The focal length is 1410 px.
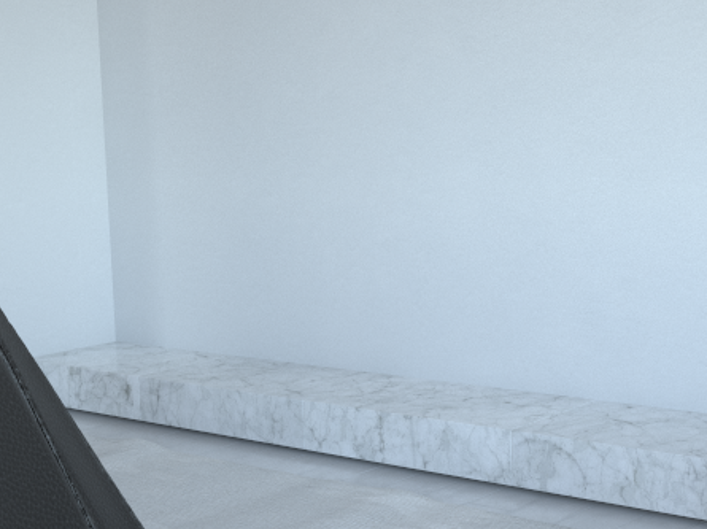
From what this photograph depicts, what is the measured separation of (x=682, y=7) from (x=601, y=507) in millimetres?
1190

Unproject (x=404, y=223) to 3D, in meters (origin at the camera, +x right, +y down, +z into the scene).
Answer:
(0.14, -0.12, 3.97)

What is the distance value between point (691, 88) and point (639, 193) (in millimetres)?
292

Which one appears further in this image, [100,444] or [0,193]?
[0,193]

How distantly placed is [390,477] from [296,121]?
1.19 m

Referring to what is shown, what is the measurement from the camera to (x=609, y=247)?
3.54 m

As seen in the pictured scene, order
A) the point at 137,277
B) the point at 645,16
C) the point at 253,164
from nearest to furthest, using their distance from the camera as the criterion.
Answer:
the point at 645,16, the point at 253,164, the point at 137,277

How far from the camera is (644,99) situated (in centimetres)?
342

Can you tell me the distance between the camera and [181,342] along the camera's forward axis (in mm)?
4643

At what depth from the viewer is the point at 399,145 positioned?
3945 mm

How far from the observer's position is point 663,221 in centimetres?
343

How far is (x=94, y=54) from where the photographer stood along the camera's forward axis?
4739 millimetres

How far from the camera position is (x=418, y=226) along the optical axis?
155 inches

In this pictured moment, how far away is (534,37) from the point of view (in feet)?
11.9

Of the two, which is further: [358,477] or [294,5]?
[294,5]

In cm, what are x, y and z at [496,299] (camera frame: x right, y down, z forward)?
(38, 9, 379)

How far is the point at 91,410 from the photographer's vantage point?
14.3 feet

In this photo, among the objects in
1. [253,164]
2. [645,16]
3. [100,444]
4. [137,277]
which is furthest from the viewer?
[137,277]

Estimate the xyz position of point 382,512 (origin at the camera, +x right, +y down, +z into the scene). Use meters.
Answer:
(0.06, 0.56, 3.20)

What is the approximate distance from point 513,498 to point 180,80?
1.90 metres

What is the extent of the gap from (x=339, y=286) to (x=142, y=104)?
101cm

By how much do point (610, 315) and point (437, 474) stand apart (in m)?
0.59
